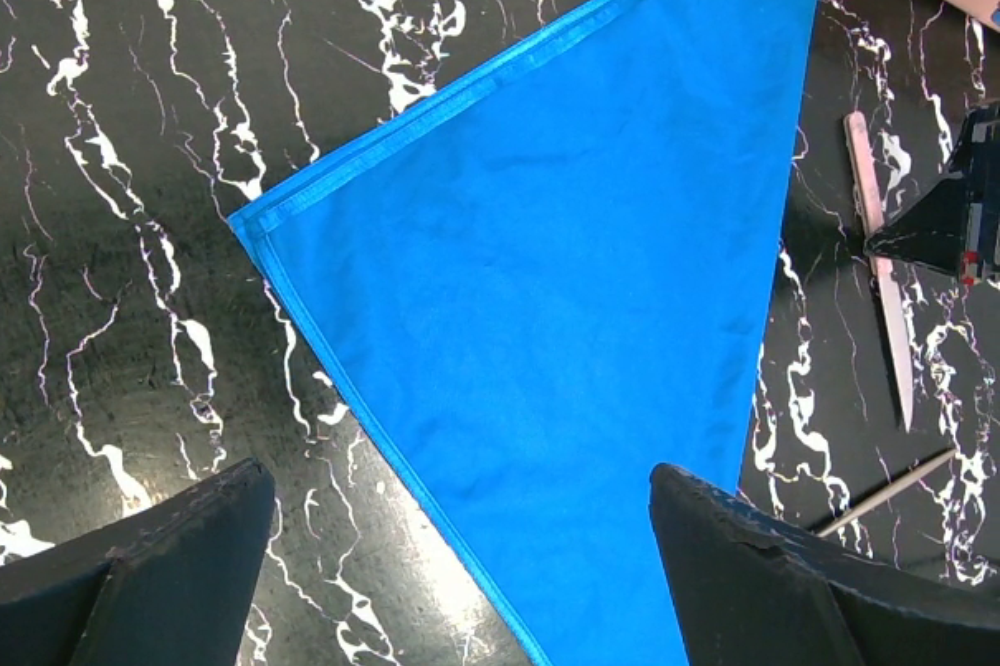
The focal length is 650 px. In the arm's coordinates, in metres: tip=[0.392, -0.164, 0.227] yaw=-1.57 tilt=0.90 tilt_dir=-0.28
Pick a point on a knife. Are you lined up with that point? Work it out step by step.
Knife: at (855, 124)
Going straight down, the gripper lands at: (339, 421)
Error right in the image: about 0.349 m
Error up in the image: about 0.206 m
Image right, in the arm's axes = (cos(yaw), sin(yaw)) = (cos(-1.57), sin(-1.57)) = (0.001, -1.000)
Image up, in the arm's axes = (-sin(yaw), cos(yaw)) = (1.000, 0.001)
Move = error right * image right + error up * image up = 0.349 * (0.001, -1.000) + 0.206 * (1.000, 0.001) = (0.206, -0.349) m
New position = tip + move = (0.392, -0.164) + (0.206, -0.349) = (0.598, -0.513) m
Distance to move = sqrt(0.206^2 + (-0.349)^2) = 0.405 m
Lined up (within 0.02 m)? 0.405 >= 0.02, so no
